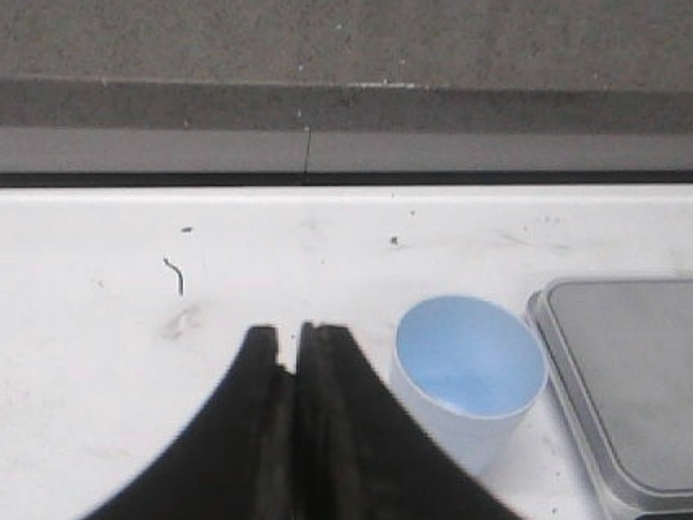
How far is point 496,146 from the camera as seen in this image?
0.600m

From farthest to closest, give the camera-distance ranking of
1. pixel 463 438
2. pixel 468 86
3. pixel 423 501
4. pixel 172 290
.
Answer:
pixel 468 86
pixel 172 290
pixel 463 438
pixel 423 501

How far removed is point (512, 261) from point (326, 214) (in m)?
0.134

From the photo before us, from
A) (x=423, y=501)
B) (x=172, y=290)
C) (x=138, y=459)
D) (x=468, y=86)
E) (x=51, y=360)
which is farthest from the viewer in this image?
(x=468, y=86)

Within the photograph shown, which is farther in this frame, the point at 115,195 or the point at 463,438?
the point at 115,195

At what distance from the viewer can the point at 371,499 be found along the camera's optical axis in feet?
0.234

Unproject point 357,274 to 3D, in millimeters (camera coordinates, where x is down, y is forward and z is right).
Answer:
(10, 536, 7)

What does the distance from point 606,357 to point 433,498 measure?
1.378 feet

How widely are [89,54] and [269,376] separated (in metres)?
0.476

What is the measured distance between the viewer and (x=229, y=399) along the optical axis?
0.295 ft

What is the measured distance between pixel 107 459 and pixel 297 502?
0.340 m

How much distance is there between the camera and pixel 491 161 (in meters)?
0.612

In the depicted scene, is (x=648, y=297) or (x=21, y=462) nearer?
(x=21, y=462)

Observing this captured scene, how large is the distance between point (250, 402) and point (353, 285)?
1.445 ft

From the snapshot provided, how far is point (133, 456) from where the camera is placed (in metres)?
0.423

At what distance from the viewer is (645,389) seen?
456mm

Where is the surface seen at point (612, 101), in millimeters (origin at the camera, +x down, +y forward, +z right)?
(-113, 572, 188)

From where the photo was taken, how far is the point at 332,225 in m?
0.565

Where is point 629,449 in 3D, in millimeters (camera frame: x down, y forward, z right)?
(96, 429, 144)

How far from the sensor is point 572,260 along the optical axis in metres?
0.574

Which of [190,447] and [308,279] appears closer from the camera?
[190,447]

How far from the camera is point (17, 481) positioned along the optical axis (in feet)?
1.324

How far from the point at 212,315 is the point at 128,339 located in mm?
53
